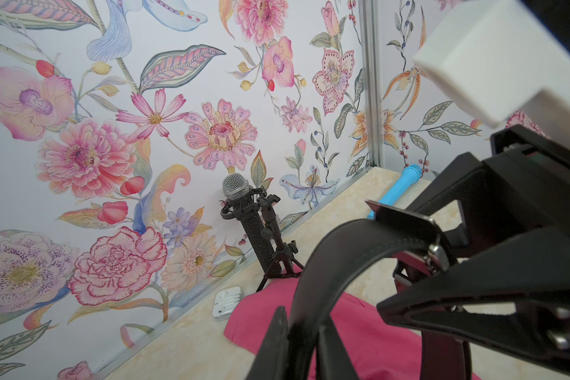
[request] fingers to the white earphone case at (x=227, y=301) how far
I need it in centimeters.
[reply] Close to 42.6 cm.
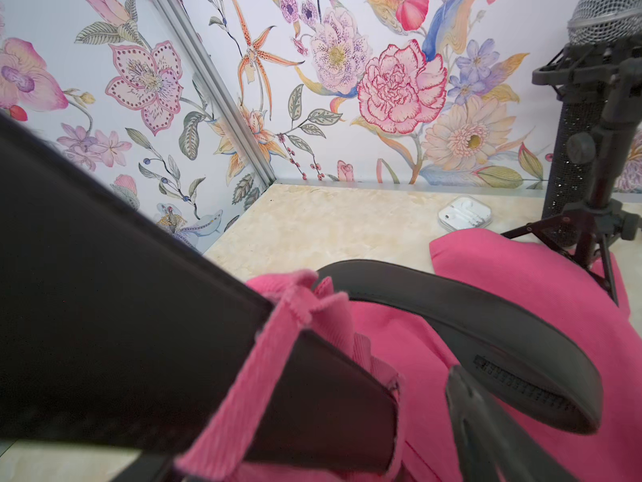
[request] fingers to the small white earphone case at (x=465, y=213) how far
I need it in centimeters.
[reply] Close to 34.6 cm.
